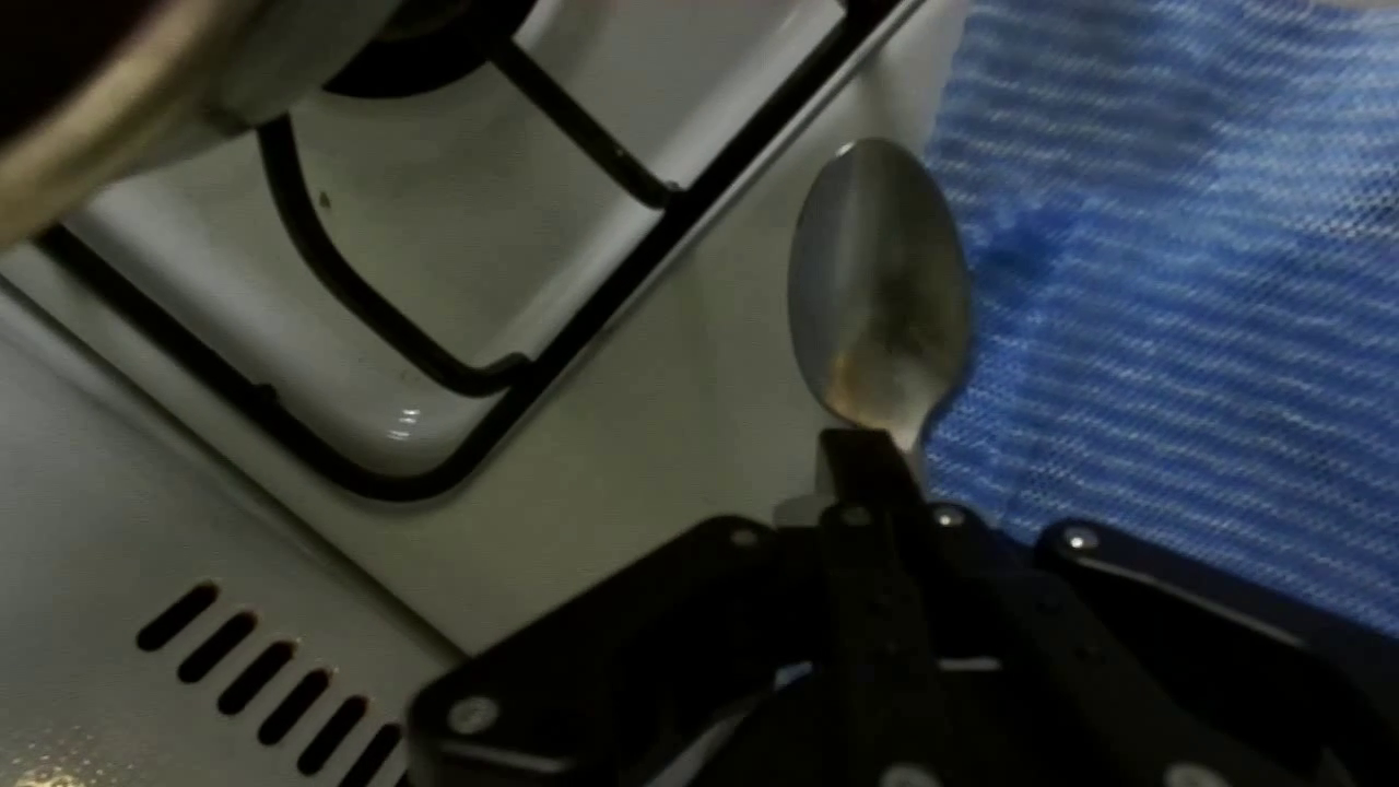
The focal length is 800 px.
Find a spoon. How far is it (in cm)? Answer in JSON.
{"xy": [880, 274], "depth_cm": 16.8}
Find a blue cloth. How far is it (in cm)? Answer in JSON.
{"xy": [1180, 350], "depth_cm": 16.7}
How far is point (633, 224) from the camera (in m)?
0.199
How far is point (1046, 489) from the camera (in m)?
0.175
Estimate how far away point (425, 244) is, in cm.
21.0
